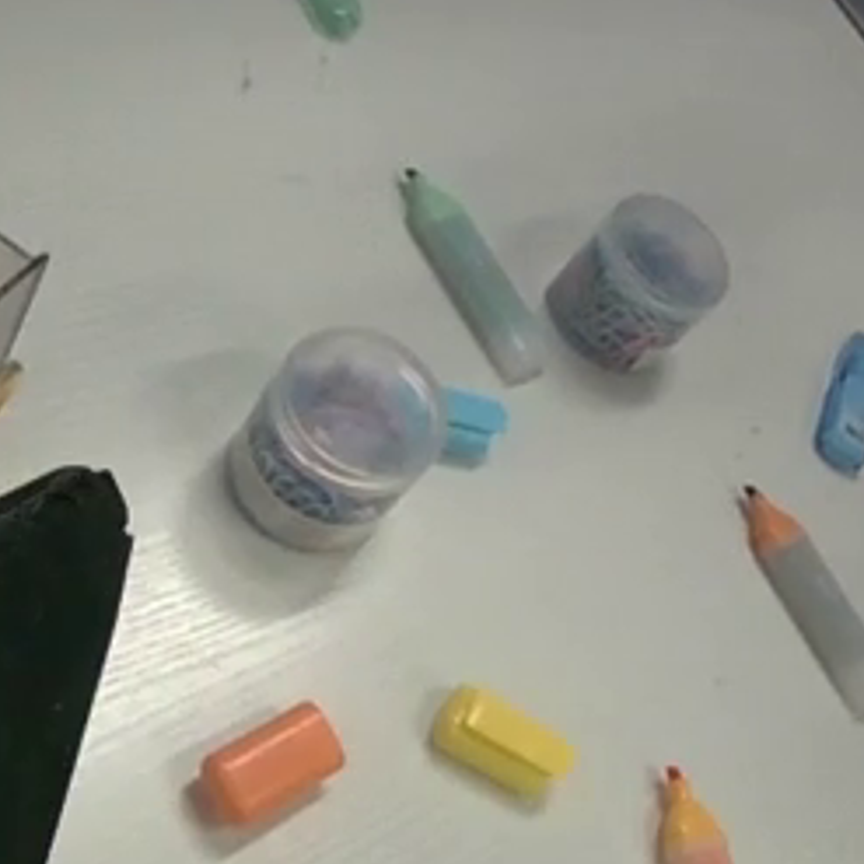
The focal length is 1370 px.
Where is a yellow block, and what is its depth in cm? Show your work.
Position in the image: (501, 743)
Opposite edges: (443, 710), (556, 774)
Size in pixels = √((556 − 443)² + (774 − 710)²) = 130 px
Real size ≈ 4.3 cm
Distance from the camera = focal length × real size / size in pixels = 1370 × 4.3 / 130 = 45.3 cm
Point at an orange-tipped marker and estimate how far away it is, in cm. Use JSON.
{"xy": [820, 606], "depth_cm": 56.8}
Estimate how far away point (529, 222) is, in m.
0.62
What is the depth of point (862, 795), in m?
0.53
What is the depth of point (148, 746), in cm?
40.3
